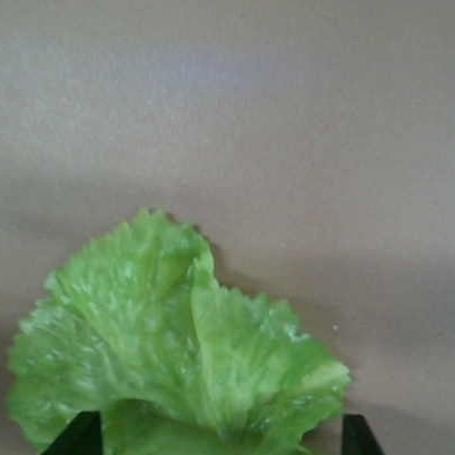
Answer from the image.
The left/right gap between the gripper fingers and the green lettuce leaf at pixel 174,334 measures 17 mm left.
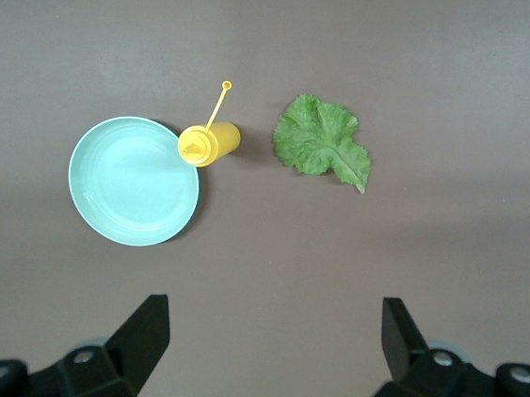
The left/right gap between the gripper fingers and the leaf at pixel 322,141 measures 44 mm right.
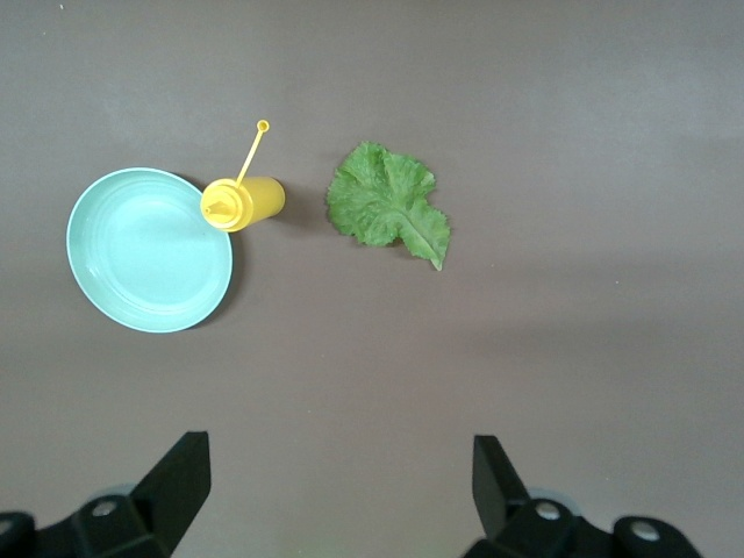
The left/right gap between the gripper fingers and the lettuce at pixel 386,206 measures 28 mm right.
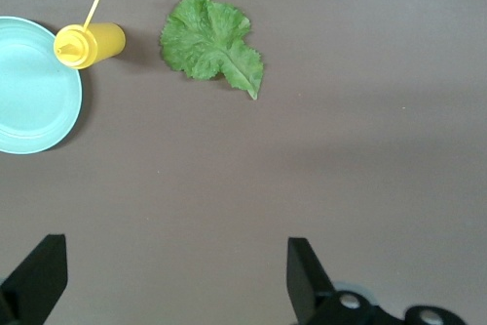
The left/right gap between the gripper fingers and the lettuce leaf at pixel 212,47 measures 25 mm right.
